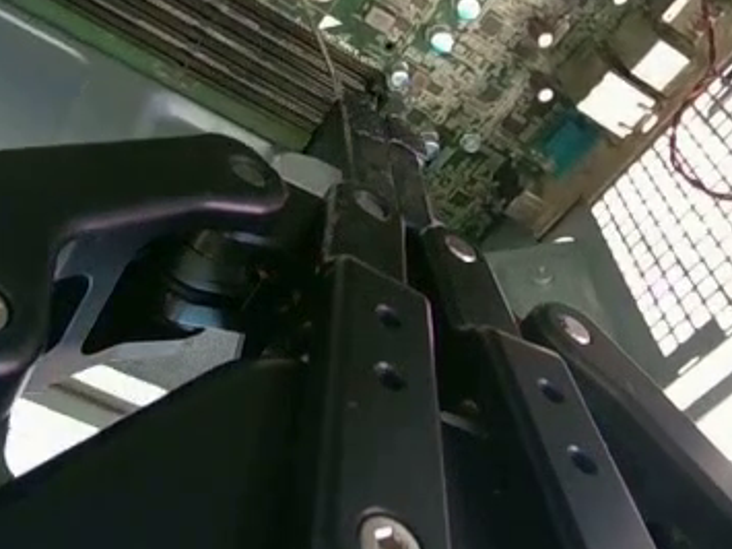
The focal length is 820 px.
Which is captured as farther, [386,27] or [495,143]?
[495,143]

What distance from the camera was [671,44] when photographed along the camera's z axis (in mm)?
269

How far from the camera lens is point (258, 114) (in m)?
0.304

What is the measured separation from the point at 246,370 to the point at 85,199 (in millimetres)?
26

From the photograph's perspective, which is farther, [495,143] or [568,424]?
[495,143]

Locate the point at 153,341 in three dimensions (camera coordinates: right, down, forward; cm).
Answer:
(-2.7, 0.8, 10.4)

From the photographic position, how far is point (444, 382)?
107 mm

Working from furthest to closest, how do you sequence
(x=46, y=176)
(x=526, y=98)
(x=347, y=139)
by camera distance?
(x=526, y=98)
(x=347, y=139)
(x=46, y=176)

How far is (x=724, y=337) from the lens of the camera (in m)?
0.207

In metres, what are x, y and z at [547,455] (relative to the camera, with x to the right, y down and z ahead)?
(0.018, 0.018, 0.084)

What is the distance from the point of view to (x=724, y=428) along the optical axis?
22.1cm

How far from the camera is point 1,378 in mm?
67

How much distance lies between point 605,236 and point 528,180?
0.142 feet

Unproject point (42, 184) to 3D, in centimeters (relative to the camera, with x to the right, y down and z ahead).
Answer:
(-3.5, -1.0, 8.5)

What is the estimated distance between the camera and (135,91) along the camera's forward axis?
0.283 meters

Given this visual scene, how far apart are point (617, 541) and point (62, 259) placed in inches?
2.34

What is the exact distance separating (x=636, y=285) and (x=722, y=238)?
0.032 meters

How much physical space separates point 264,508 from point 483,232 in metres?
0.283

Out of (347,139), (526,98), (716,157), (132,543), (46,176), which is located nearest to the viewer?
(132,543)

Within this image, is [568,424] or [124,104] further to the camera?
[124,104]

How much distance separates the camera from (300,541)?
2.57 inches

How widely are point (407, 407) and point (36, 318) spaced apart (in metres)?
0.036

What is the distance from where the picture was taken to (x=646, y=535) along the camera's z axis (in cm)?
8.0
